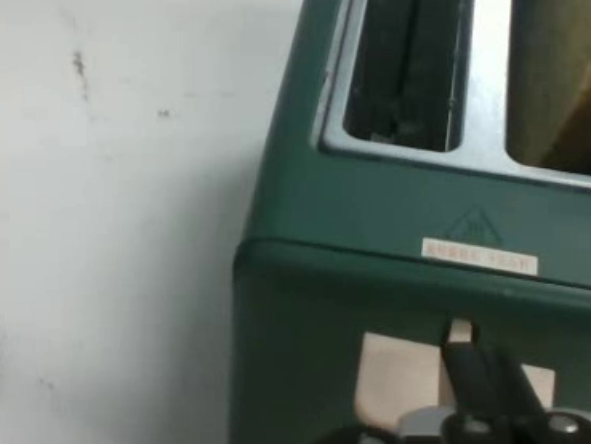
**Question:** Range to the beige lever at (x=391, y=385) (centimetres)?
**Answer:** Somewhere near 24.3 centimeters.

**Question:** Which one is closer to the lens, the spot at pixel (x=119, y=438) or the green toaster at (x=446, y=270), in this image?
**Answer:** The green toaster at (x=446, y=270) is nearer the lens.

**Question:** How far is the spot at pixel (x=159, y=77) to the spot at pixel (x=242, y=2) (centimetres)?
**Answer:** Approximately 8.2 centimeters.

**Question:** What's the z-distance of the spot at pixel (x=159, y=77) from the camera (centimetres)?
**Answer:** Its depth is about 52.2 centimeters.

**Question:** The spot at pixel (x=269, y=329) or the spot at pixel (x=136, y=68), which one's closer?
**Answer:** I'd say the spot at pixel (x=269, y=329).

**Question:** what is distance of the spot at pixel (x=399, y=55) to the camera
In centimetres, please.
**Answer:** Close to 41.2 centimeters.

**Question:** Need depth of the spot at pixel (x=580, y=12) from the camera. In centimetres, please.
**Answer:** That's 30.8 centimeters.

